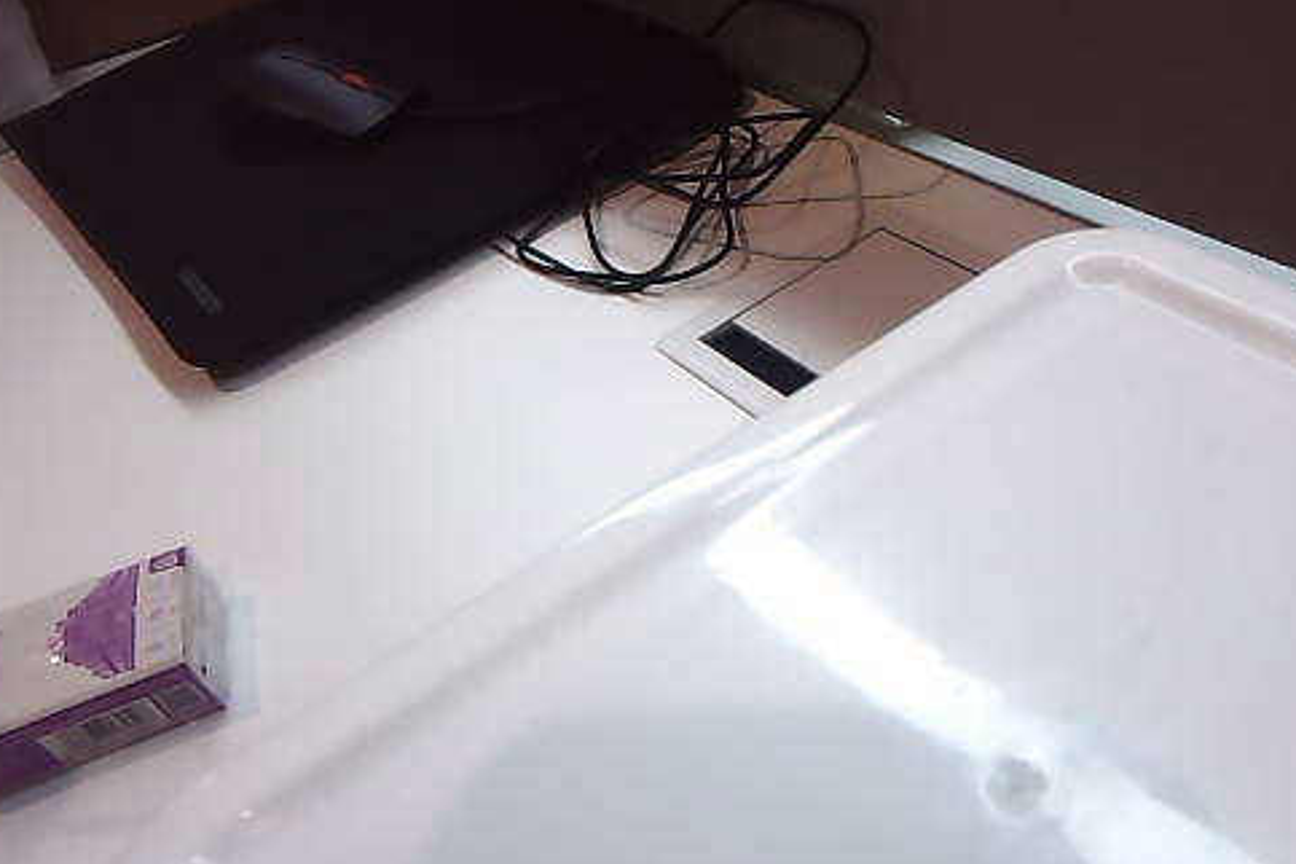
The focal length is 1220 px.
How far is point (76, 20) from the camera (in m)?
0.777
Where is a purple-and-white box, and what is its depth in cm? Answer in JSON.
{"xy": [105, 664], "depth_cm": 35.3}
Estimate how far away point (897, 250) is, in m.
0.482
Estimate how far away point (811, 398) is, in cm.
17.4
